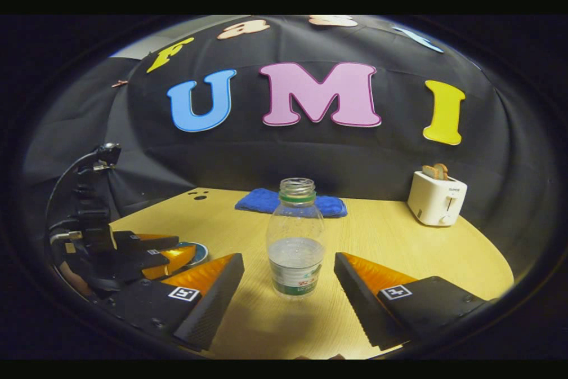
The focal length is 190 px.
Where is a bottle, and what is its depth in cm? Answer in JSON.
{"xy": [295, 250], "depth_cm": 17.5}
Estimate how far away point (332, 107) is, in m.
0.504
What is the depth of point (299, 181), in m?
0.178
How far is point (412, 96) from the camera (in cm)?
39.5
